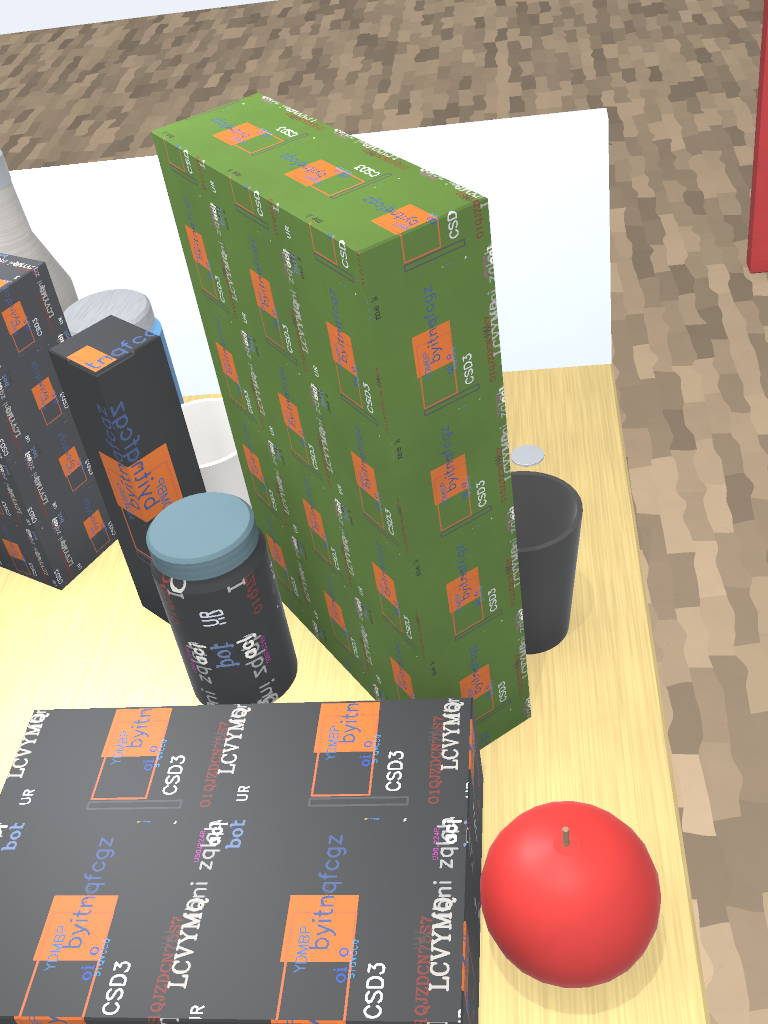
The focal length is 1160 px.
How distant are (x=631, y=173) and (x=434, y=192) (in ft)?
9.03

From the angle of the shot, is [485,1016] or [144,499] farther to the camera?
[144,499]

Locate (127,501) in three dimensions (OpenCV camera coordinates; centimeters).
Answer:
(-14.2, -0.6, 64.5)

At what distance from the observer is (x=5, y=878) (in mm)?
504

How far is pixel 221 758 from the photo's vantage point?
540 millimetres

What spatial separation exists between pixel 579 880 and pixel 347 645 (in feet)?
0.70

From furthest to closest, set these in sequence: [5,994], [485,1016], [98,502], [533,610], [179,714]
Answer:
[98,502]
[533,610]
[179,714]
[485,1016]
[5,994]

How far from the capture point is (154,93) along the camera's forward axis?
4.01m

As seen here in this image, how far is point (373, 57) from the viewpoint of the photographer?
3.99 m

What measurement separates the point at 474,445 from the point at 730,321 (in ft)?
6.77

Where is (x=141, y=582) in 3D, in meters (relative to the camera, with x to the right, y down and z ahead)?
(-0.146, 0.043, 0.701)

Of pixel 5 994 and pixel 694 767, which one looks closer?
pixel 5 994

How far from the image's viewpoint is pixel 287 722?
0.55 m

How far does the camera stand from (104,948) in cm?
47.2

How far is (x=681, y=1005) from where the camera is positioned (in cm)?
48.5

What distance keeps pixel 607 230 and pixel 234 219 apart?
0.53 m

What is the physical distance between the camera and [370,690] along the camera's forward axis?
0.64 metres
